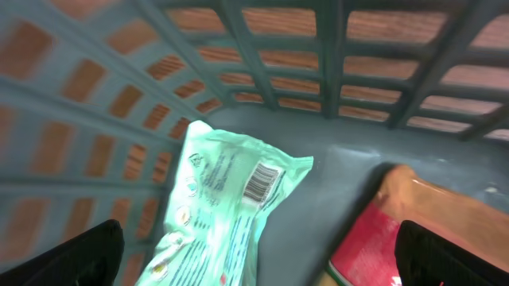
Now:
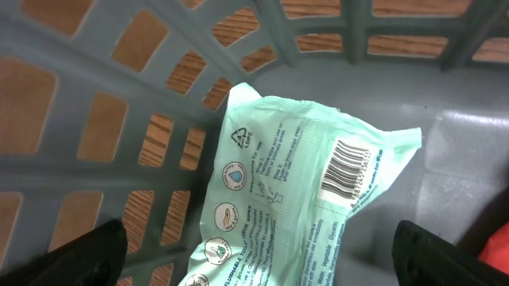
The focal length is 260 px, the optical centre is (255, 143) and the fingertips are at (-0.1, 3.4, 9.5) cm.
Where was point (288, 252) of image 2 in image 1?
[221, 238]
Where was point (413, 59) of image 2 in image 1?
[308, 112]
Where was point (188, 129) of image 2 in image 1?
[158, 154]
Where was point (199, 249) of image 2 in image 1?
[163, 240]
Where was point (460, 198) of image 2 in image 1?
[338, 202]
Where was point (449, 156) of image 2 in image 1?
[334, 175]
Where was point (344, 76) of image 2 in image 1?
[267, 119]
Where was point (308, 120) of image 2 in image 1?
[241, 149]
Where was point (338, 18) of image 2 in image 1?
[254, 87]
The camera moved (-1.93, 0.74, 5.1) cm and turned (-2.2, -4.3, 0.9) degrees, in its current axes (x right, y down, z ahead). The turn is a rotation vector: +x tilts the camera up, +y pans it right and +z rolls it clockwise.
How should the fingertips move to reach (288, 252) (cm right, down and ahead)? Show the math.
In image 1: (221, 238)
Lens distortion: small
Without the rotation = (221, 238) rotated by (2.2, 4.3, -0.9) degrees = (242, 227)
Shift in x = 242 − 288 = -46 px
Pixels from centre = 242 − 255 = -13 px
Depth = (focal length × move right − pixels from centre × move ahead) ÷ shift = (260 × (-1.93) − (-13) × 5.1) ÷ (-46) = (-501.8 − (-66.3)) ÷ (-46) = -435.5 ÷ (-46) = 9.5 cm
Right of the camera = (x − centre x) × depth ÷ focal length = (288 − 255) × 9.5 ÷ 260 = 1.2 cm
Down from the camera = (y − centre y) × depth ÷ focal length = (252 − 143) × 9.5 ÷ 260 = 4.0 cm
Offset = (right, down, depth) − fingertips = (1.2, 4.0, 9.5) − (-0.1, 3.4, 9.5) = (1.3, 0.6, 0.0) cm
If I closed now, would that point be between the fingertips? yes
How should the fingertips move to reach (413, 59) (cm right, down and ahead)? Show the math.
In image 1: (308, 112)
Lens distortion: small
Without the rotation = (308, 112) rotated by (2.2, 4.3, -0.9) degrees = (328, 100)
Shift in x = 328 − 413 = -85 px
Pixels from centre = 328 − 255 = 73 px
Depth = (focal length × move right − pixels from centre × move ahead) ÷ shift = (260 × (-1.93) − 73 × 5.1) ÷ (-85) = (-501.8 − 372.3) ÷ (-85) = -874.1 ÷ (-85) = 10.3 cm
Right of the camera ≈ 6.4 cm
Down from the camera ≈ -3.4 cm
Offset = (right, down, depth) − fingertips = (6.4, -3.4, 10.3) − (-0.1, 3.4, 9.5) = (6.5, -6.8, 0.8) cm
If I closed now, would that point be between the fingertips? no
